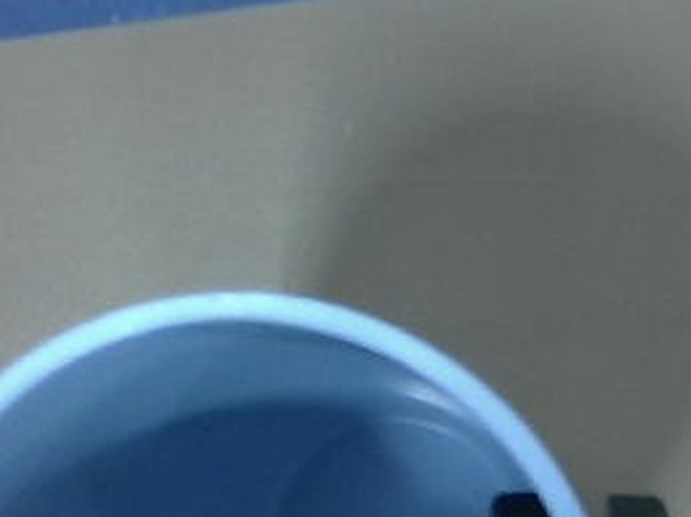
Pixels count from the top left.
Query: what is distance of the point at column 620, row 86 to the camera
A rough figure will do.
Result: It's roughly 22cm from the lens.
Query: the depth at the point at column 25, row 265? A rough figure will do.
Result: 25cm, roughly.
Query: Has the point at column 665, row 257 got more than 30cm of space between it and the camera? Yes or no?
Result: No
